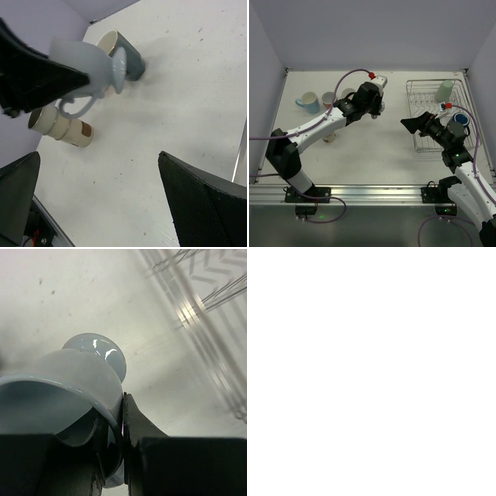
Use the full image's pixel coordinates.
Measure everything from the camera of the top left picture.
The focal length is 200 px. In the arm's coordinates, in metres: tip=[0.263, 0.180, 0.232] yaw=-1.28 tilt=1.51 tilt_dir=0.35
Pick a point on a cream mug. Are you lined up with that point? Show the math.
Cream mug: at (59, 126)
Spot straight below the gripper: (219, 202)
Offset right in the image ≈ -0.259 m
Offset up in the image ≈ 0.208 m
Image right, in the arm's axes = (cos(yaw), sin(yaw)) = (cos(-1.28), sin(-1.28)) = (0.287, -0.958)
Image up, in the arm's axes = (-sin(yaw), cos(yaw)) = (0.958, 0.287)
Move = offset right × image right + offset up × image up = -0.259 × (0.287, -0.958) + 0.208 × (0.958, 0.287) = (0.125, 0.308) m
New position = tip + move = (0.263, 0.180) + (0.125, 0.308) = (0.388, 0.488) m
Length of the move = √(0.125² + 0.308²) = 0.332 m
Lined up (within 0.02 m)? 0.332 ≥ 0.02, so no
